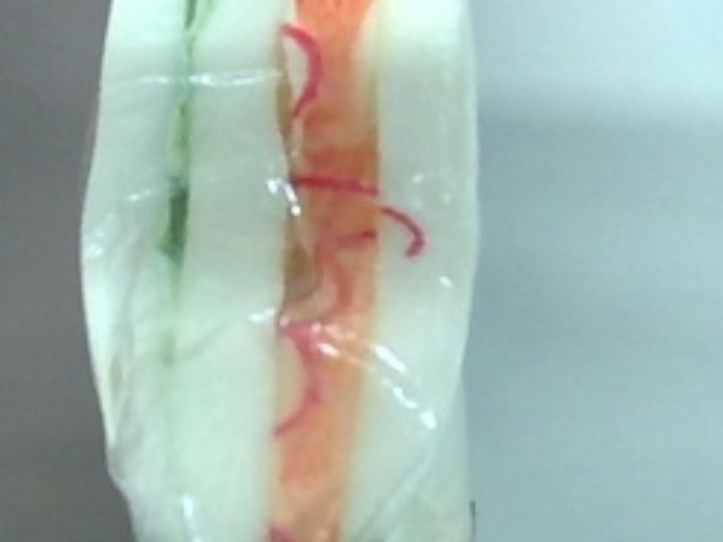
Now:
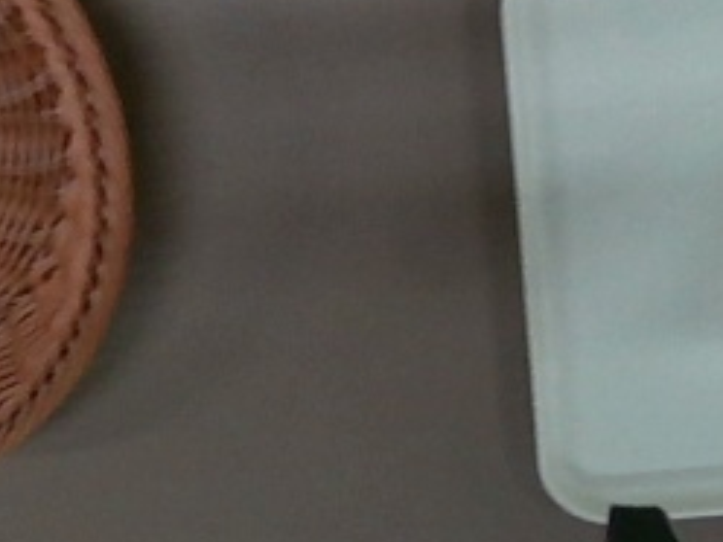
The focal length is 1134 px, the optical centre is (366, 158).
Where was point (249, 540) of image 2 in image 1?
out of view
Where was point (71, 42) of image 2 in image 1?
out of view
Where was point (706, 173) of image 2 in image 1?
[581, 161]
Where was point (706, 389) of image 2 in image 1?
[544, 468]
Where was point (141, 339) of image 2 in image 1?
out of view
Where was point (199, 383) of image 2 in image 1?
out of view
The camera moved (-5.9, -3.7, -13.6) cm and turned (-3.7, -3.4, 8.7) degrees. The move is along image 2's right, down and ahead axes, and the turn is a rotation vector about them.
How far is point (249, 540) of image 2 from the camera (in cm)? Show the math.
In image 1: out of view, so can't triangulate
Estimated depth ≈ 52.3 cm
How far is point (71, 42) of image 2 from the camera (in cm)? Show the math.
In image 1: out of view, so can't triangulate
Estimated depth ≈ 39.5 cm
